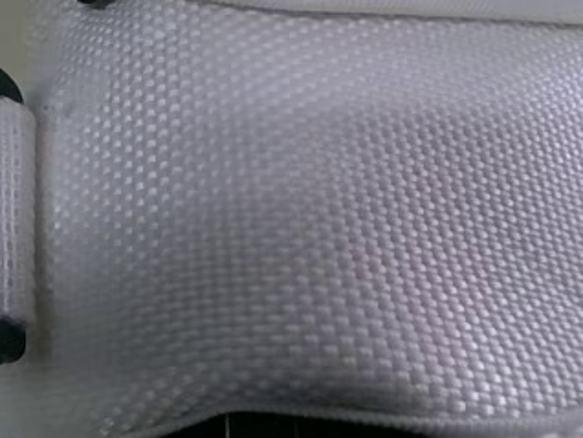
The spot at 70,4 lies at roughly 8 centimeters from the camera.
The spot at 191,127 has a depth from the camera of 7 centimeters.
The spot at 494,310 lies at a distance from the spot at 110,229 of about 4 centimeters.
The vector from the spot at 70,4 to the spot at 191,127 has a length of 2 centimeters.
